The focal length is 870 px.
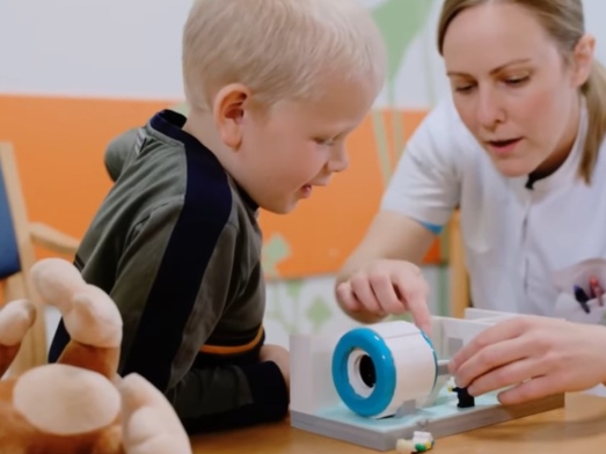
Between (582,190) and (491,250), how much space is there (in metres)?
0.18

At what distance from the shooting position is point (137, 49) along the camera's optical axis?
1699mm

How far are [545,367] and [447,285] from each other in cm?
156

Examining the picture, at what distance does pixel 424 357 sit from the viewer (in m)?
0.70

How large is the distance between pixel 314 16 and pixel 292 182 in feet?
0.47

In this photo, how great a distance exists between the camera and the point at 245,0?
2.35ft

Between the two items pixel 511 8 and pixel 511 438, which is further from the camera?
pixel 511 8

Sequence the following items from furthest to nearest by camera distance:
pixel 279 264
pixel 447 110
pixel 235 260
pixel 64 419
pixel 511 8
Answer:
pixel 279 264, pixel 447 110, pixel 511 8, pixel 235 260, pixel 64 419

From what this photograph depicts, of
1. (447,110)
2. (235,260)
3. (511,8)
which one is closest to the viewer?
(235,260)

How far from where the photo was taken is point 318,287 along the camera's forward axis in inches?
79.5

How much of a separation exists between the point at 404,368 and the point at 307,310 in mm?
1328

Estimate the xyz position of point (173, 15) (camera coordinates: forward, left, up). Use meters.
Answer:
(1.75, 0.26, 0.42)

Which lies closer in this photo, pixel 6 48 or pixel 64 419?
pixel 64 419

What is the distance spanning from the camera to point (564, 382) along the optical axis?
780mm

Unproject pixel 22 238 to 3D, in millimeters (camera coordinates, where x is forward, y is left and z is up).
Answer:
(1289, 407, -16)

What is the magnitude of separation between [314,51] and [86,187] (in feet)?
3.39

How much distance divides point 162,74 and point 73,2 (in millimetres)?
215

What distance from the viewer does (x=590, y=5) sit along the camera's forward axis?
100 inches

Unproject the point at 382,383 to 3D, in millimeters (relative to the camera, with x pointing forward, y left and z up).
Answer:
(682, -63, -123)

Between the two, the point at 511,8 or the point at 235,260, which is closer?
the point at 235,260

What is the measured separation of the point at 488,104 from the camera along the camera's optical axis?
3.83ft

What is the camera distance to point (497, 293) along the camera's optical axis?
139cm

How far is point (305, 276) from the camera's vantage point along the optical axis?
1.98 metres
